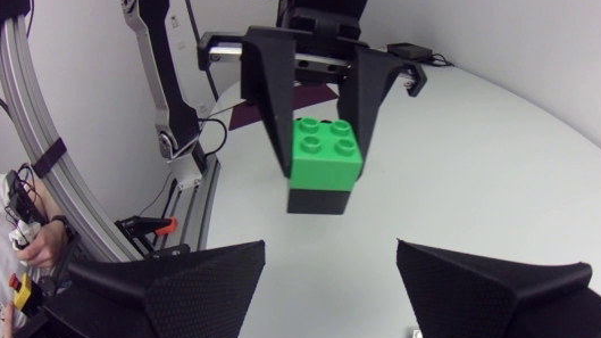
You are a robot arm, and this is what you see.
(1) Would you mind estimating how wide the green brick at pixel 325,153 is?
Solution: 3.1 cm
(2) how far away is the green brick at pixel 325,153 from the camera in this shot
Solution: 11.5 cm
